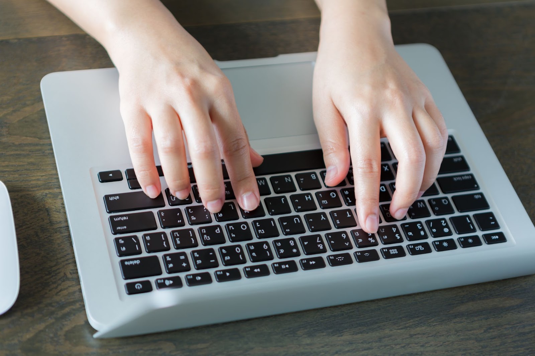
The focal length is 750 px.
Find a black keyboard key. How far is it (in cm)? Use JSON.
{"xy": [131, 202], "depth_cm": 52.3}
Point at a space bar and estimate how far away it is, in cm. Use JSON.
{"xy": [290, 162], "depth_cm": 56.9}
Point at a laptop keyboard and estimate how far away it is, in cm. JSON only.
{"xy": [285, 222], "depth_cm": 53.2}
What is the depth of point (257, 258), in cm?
51.0
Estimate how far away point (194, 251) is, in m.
0.505
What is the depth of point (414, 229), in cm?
54.6
